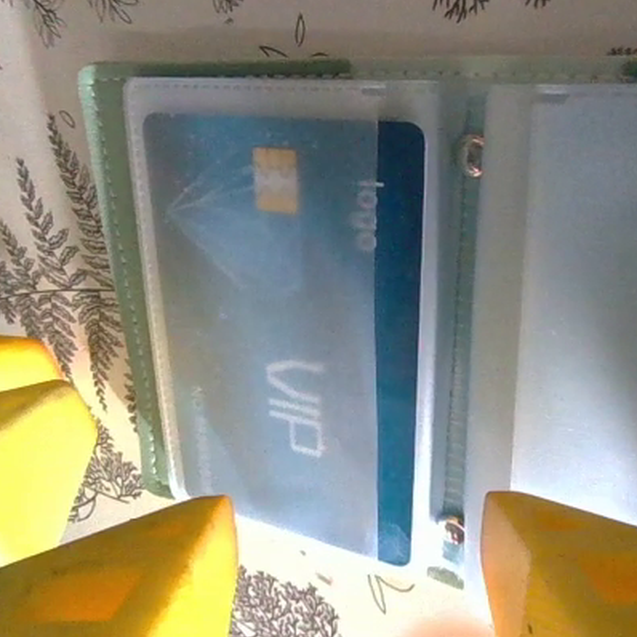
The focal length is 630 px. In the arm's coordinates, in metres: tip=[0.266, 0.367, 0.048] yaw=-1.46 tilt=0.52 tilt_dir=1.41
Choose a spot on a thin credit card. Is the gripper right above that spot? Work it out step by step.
Thin credit card: pixel (288, 220)
Going straight down, the gripper lands at: (426, 442)
Error right in the picture: about -0.025 m
Error up in the picture: about 0.040 m
Picture right, in the arm's axes = (cos(yaw), sin(yaw)) = (cos(-1.46), sin(-1.46)) = (0.111, -0.994)
Picture up, in the arm's axes = (-sin(yaw), cos(yaw)) = (0.994, 0.111)
Move = error right * picture right + error up * picture up = -0.025 * (0.111, -0.994) + 0.040 * (0.994, 0.111) = (0.037, 0.029) m
New position = tip + move = (0.266, 0.367) + (0.037, 0.029) = (0.303, 0.396) m
Distance to move = sqrt(0.037^2 + 0.029^2) = 0.047 m
Lined up (within 0.02 m)? 0.047 >= 0.02, so no
